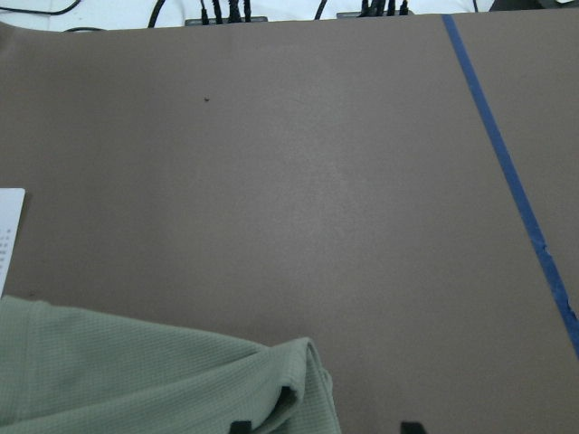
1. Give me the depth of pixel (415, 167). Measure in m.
The camera is 0.304m from pixel (415, 167).
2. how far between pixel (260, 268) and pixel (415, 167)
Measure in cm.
Close to 13.6cm.
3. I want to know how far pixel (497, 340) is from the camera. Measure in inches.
About 10.0in from the camera.
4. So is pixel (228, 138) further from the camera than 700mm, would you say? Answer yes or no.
No
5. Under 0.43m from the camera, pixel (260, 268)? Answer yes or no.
Yes
